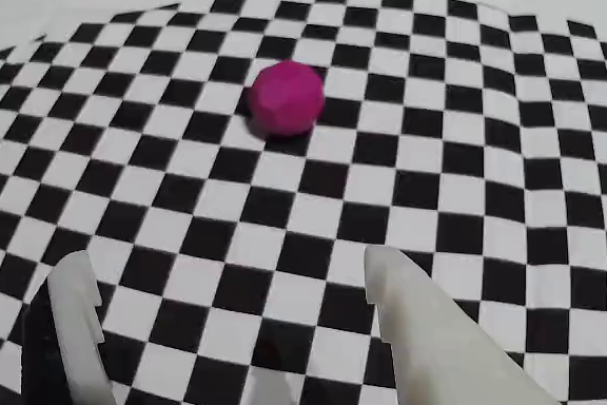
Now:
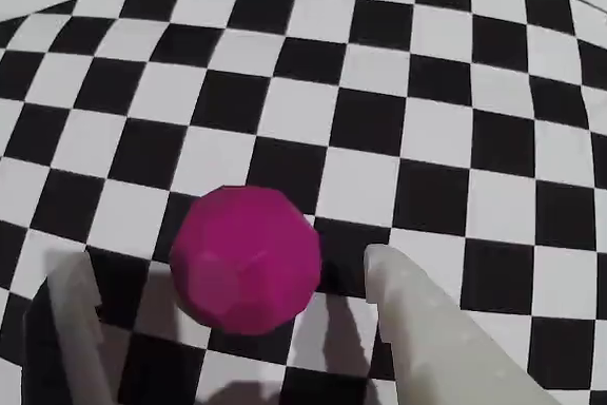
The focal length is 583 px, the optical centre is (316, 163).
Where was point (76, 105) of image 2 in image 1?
[186, 51]
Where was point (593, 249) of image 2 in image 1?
[479, 117]
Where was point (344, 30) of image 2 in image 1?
[338, 21]
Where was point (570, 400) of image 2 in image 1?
[468, 185]
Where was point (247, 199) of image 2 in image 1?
[289, 64]
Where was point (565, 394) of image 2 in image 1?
[465, 182]
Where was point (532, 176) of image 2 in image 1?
[442, 84]
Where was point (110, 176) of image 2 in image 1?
[208, 81]
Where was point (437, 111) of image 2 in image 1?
[388, 56]
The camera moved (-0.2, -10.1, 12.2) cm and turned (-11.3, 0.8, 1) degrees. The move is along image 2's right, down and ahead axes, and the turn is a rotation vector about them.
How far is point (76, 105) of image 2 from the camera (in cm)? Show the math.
Match in image 1: (186, 51)
Lens distortion: too large to triangulate
Estimated depth ≈ 16.7 cm
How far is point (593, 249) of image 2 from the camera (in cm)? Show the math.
Match in image 1: (479, 117)
Lens distortion: too large to triangulate
Estimated depth ≈ 14.4 cm
